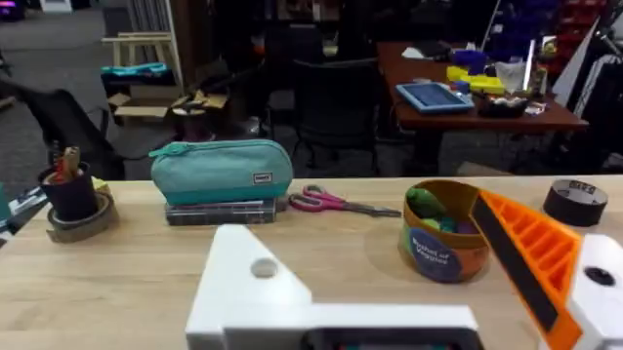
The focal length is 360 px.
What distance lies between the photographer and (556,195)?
63.8 centimetres

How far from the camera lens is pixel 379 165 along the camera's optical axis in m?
2.706

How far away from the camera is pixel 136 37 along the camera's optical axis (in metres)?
3.256

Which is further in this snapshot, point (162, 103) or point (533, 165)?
point (162, 103)

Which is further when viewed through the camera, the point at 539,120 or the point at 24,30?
the point at 24,30

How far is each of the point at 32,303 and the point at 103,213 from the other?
17.3 cm

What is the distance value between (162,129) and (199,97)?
1.446ft

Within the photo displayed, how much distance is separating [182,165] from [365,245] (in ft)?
1.101

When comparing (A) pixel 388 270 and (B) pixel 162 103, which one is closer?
(A) pixel 388 270

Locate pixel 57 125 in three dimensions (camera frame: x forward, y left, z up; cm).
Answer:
(108.3, 77.9, 15.3)

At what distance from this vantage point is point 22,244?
580mm

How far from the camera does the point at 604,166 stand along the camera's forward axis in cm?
237.8

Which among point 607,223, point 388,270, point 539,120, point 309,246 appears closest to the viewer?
point 388,270

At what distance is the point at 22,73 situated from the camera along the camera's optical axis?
437.5 centimetres

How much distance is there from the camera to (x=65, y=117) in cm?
107.2

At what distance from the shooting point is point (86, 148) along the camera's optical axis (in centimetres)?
114.4

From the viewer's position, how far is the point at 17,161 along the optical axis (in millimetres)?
2692

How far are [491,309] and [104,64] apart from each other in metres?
5.360

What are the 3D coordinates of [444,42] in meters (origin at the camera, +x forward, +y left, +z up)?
(2.459, -0.915, 0.912)

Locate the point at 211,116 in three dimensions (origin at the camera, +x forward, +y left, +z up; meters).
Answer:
(3.062, 0.864, 0.505)

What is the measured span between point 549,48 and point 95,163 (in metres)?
1.788

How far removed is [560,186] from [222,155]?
615 mm

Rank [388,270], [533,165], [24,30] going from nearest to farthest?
1. [388,270]
2. [533,165]
3. [24,30]
